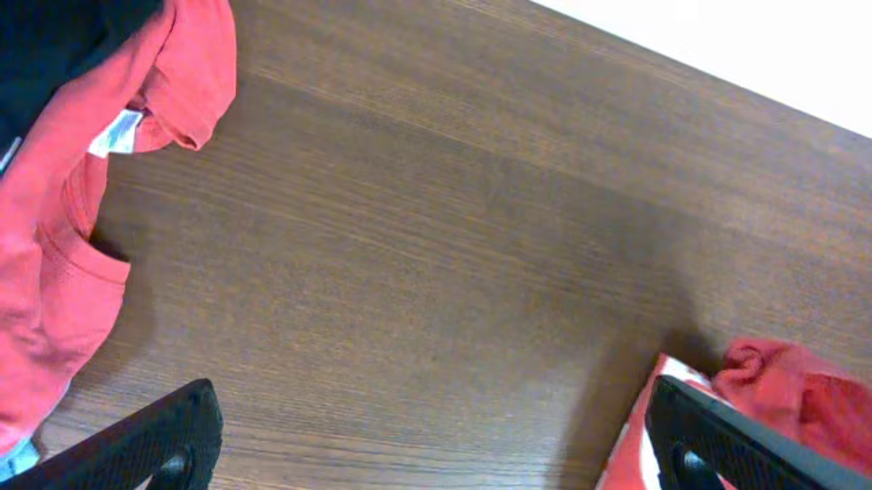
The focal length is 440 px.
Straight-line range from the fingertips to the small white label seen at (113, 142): 0.313 metres.
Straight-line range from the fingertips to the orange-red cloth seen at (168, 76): 0.296 metres.
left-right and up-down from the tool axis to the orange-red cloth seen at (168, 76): Left 0.175 metres, then up 0.045 metres.
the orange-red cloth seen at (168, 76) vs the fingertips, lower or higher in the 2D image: Higher.
